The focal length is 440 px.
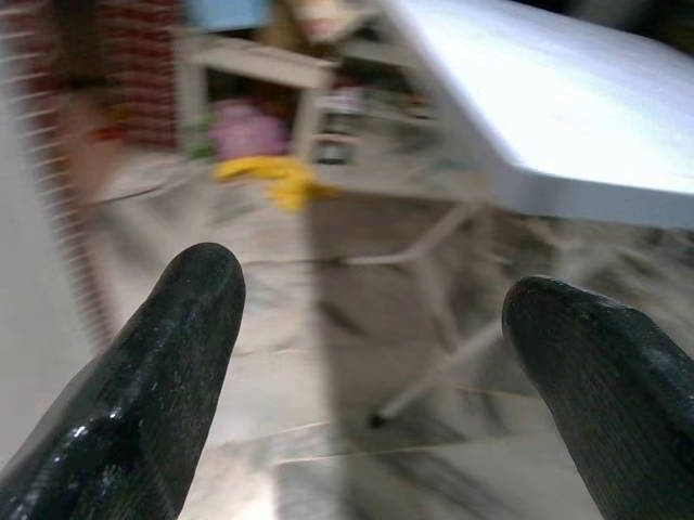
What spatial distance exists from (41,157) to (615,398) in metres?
0.616

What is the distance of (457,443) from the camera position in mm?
949

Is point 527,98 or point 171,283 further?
point 527,98

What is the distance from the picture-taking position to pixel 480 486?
2.940ft

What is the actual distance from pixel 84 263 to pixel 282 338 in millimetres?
490

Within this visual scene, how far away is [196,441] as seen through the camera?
2.97 inches

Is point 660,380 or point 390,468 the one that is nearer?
point 660,380

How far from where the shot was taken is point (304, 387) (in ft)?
3.126

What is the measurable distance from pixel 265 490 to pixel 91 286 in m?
0.470

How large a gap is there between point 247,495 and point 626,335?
0.863m

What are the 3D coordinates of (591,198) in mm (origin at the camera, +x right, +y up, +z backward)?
(221, 56, -401)

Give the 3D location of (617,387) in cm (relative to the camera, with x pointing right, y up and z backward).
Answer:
(4.1, -2.0, -6.7)

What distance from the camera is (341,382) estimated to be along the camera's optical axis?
0.982 m

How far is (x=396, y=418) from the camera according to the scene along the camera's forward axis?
95.7 cm

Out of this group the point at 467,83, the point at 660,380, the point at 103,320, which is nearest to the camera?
the point at 660,380

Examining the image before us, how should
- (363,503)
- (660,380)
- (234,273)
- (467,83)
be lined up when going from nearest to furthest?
(660,380) < (234,273) < (467,83) < (363,503)

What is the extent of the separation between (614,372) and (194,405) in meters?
0.067

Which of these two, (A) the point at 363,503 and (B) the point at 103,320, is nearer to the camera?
(B) the point at 103,320

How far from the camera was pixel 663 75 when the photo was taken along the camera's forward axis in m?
0.859

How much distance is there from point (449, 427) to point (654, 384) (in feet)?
3.257

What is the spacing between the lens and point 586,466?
7.4 centimetres

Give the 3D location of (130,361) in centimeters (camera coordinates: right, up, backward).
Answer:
(-3.0, -1.4, -6.0)

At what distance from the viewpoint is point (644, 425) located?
0.062 m
